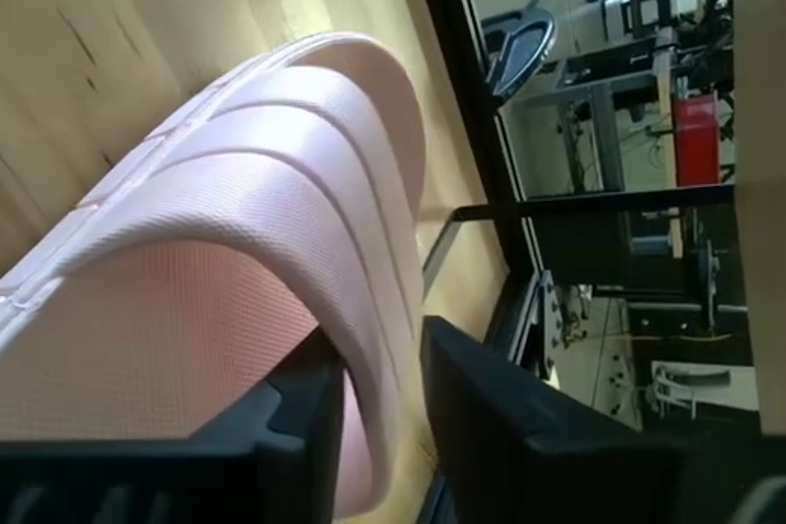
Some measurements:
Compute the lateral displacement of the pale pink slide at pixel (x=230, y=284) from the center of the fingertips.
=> Left 46 mm
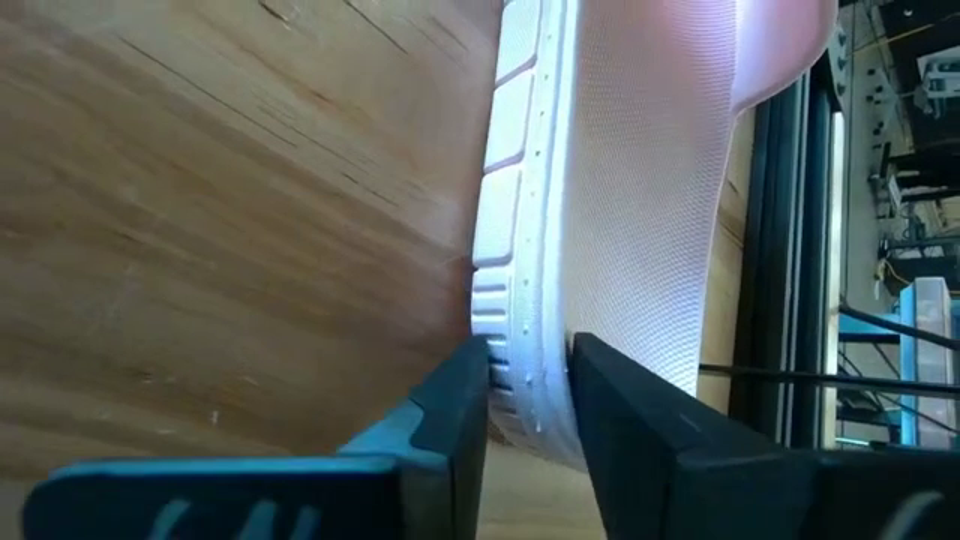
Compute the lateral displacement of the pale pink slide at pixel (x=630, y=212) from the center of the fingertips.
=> Right 34 mm
